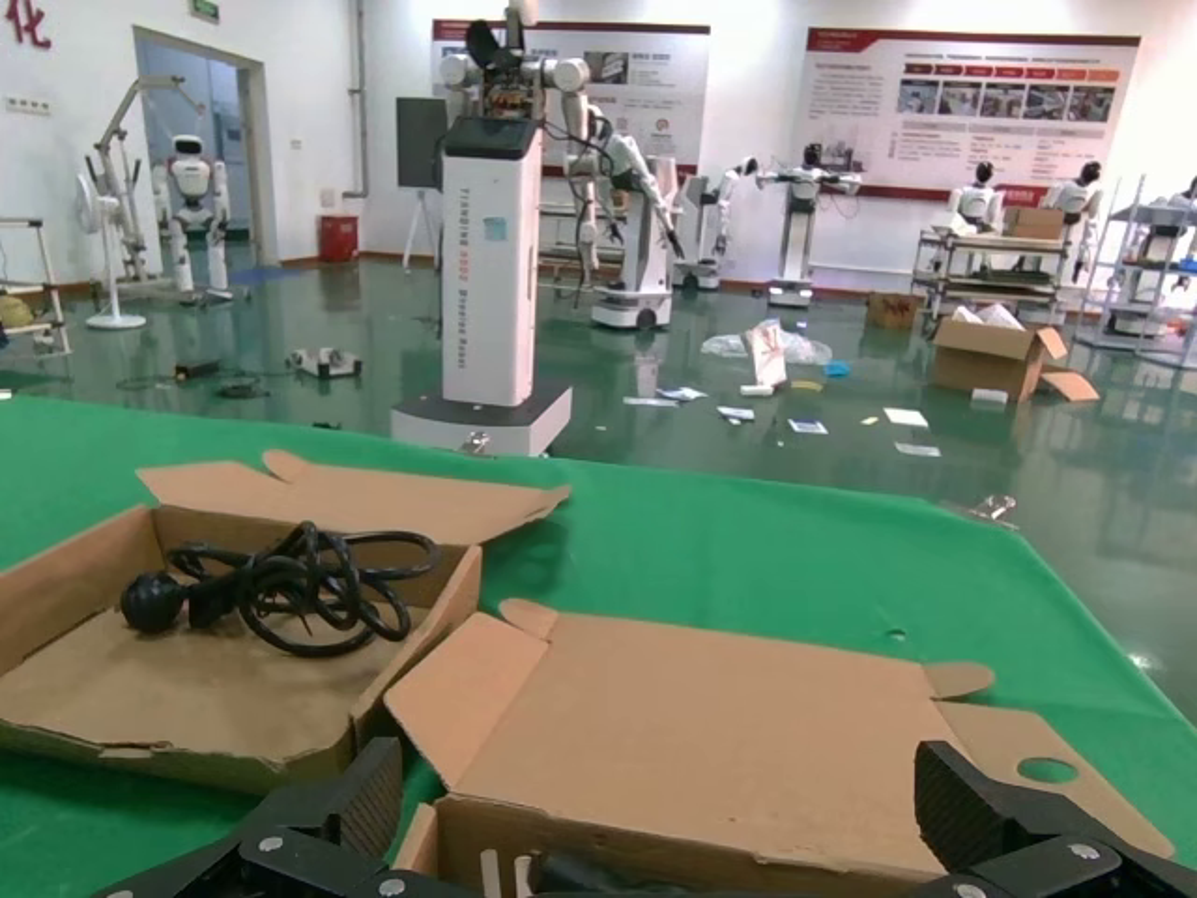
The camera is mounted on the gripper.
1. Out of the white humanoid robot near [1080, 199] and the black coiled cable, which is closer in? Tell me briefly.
the black coiled cable
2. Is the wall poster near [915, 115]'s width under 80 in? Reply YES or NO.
YES
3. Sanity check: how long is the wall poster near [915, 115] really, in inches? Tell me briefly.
99.1 in end to end.
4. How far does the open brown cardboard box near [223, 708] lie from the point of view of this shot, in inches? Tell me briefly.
I'd estimate 15.8 in.
